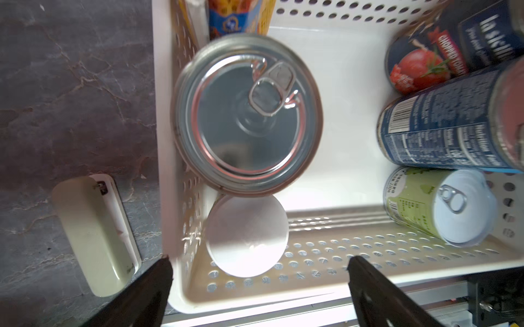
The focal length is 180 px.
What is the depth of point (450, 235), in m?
0.19
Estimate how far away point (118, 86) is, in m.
0.19
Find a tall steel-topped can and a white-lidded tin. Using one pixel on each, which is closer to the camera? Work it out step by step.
Tall steel-topped can: pixel (248, 113), depth ≈ 10.8 cm
White-lidded tin: pixel (246, 235), depth ≈ 14.3 cm
Compare the depths: 10.8 < 14.3
Closer to the camera: tall steel-topped can
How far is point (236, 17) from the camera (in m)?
0.10
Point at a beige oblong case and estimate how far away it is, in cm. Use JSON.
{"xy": [94, 232], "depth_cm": 16.0}
